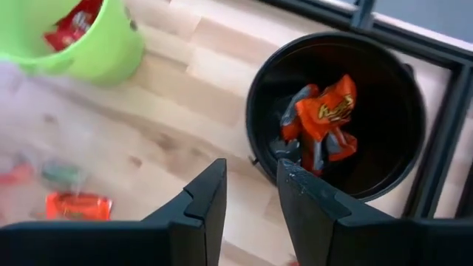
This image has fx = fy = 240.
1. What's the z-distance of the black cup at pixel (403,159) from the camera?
193 millimeters
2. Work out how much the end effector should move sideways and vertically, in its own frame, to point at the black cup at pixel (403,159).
right 127 millimeters; down 34 millimeters
